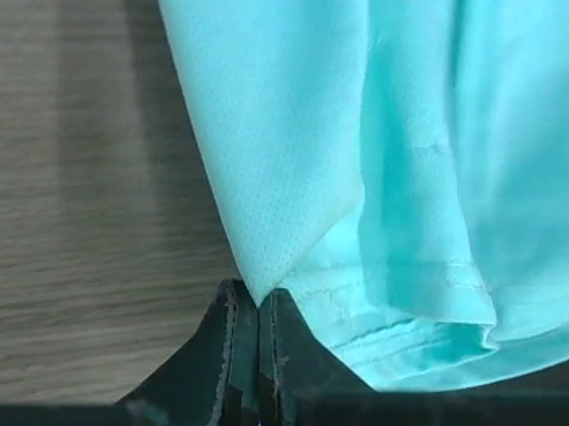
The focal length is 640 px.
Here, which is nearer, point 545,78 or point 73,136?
point 73,136

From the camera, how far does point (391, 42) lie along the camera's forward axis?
200 mm

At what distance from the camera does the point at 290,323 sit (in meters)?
0.115

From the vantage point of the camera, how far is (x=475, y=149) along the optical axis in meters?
0.223

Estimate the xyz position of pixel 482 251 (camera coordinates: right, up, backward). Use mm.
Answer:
(65, -13, -209)

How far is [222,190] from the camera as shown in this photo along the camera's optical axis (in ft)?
0.477

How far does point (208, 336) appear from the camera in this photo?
107mm

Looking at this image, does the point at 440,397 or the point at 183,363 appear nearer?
the point at 440,397

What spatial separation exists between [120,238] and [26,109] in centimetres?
4.8

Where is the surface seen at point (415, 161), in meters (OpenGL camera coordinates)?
(0.039, 0.015, -0.192)

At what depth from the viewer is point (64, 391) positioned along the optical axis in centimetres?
19.5

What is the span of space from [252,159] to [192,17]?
0.044m

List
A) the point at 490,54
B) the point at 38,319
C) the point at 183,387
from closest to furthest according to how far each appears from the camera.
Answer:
the point at 183,387 → the point at 38,319 → the point at 490,54

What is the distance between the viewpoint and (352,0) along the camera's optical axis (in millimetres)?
182

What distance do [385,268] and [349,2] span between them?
7.6 centimetres

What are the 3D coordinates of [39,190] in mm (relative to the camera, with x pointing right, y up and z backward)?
(-74, 7, -189)

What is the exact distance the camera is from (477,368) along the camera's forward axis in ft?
0.659

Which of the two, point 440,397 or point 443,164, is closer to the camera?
point 440,397

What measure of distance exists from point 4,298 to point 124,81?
2.96 inches

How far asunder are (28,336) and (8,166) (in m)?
0.052

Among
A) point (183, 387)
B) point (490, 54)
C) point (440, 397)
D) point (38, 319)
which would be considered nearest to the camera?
point (440, 397)

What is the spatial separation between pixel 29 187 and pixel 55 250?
20 mm

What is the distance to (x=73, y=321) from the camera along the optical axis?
0.195 m
